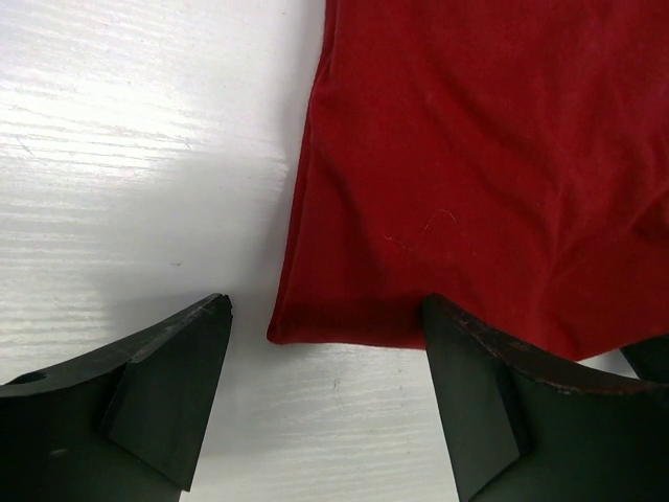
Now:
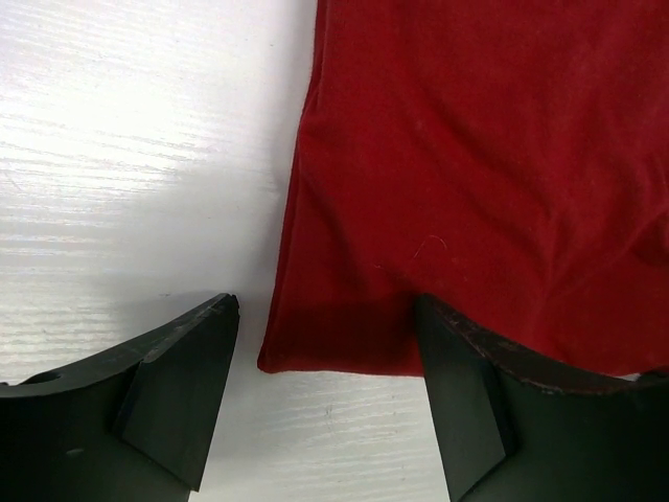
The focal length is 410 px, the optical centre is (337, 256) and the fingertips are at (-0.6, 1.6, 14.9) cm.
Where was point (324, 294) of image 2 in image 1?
[335, 265]
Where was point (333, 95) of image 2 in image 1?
[346, 64]
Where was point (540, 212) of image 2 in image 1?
[548, 187]
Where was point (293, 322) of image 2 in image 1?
[302, 294]
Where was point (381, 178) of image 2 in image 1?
[390, 151]
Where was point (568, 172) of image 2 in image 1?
[575, 148]
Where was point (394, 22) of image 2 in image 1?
out of view
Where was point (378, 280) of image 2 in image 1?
[389, 252]
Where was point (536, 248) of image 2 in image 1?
[543, 223]
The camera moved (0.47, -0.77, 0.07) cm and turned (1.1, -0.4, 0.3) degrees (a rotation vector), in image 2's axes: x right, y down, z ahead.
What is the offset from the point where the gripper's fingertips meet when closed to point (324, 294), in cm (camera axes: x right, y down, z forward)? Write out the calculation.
Same point in image 1: (335, 265)
Lens distortion: small
Corrected for the turn = (335, 265) rotated by (-1.1, 0.4, -0.3) degrees = (338, 273)
Parallax in y = 273 - 294 = -21 px
Pixels from centre = 273 - 256 = 17 px
Depth = (focal length * move down - pixels from centre * move ahead) / parallax = (410 * (-0.77) - 17 * 0.07) / (-21) = (-315.7 - 1.19) / (-21) = -316.89 / (-21) = 15.1 cm
Right of the camera = (x - centre x) * depth / focal length = (324 - 337) * 15.1 / 410 = -0.5 cm
Down from the camera = (y - centre y) * depth / focal length = (294 - 256) * 15.1 / 410 = 1.4 cm
From the fingertips = (right, down, depth) - fingertips = (-0.5, 1.4, 15.1) - (-0.6, 1.6, 14.9) = (0.1, -0.2, 0.2) cm
Would the fingertips close on that exact spot? yes
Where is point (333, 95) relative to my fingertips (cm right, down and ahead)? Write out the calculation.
Same point in image 1: (346, 64)
Lens distortion: small
Corrected for the turn = (346, 64) rotated by (-1.1, 0.4, -0.3) degrees = (348, 73)
Parallax in y = 73 - 95 = -22 px
Pixels from centre = 73 - 256 = -183 px
Depth = (focal length * move down - pixels from centre * move ahead) / parallax = (410 * (-0.77) - (-183) * 0.07) / (-22) = (-315.7 - (-12.81)) / (-22) = -302.89 / (-22) = 13.8 cm
Right of the camera = (x - centre x) * depth / focal length = (333 - 337) * 13.8 / 410 = -0.1 cm
Down from the camera = (y - centre y) * depth / focal length = (95 - 256) * 13.8 / 410 = -5.4 cm
From the fingertips = (right, down, depth) - fingertips = (-0.1, -5.4, 13.8) - (-0.6, 1.6, 14.9) = (0.5, -7.0, -1.1) cm
Would the fingertips close on that exact spot? no
